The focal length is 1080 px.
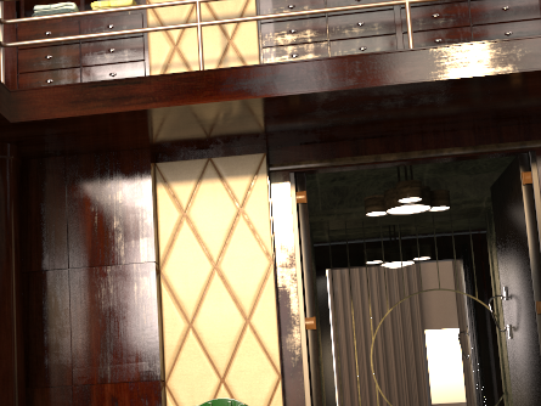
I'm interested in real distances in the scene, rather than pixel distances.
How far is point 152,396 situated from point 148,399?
22mm

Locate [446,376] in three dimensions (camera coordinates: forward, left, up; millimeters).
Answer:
(7264, -1175, -1160)

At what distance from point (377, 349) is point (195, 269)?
7.10ft

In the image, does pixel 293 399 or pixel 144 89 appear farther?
pixel 293 399

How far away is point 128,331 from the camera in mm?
5464

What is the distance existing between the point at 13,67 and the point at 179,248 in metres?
1.42

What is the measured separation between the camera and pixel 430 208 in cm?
647

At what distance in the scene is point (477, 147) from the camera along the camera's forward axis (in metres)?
5.73

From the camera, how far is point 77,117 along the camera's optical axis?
5.06m

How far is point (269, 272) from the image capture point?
558 cm

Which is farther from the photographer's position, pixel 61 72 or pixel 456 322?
pixel 456 322

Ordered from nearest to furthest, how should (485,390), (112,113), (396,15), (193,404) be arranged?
(112,113), (193,404), (396,15), (485,390)

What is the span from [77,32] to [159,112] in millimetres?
1195

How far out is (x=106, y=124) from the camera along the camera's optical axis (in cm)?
521

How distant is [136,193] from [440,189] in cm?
241

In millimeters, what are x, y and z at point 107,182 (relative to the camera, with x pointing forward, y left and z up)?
(5645, 859, 106)

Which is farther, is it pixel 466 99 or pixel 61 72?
pixel 61 72

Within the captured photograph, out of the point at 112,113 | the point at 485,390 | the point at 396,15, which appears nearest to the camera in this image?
the point at 112,113

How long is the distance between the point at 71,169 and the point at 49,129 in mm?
494

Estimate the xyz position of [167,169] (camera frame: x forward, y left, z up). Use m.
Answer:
(5.72, 0.55, 0.18)

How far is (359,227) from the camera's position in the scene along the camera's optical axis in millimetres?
7524

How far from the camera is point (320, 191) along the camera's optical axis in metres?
7.27

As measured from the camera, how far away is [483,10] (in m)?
5.83
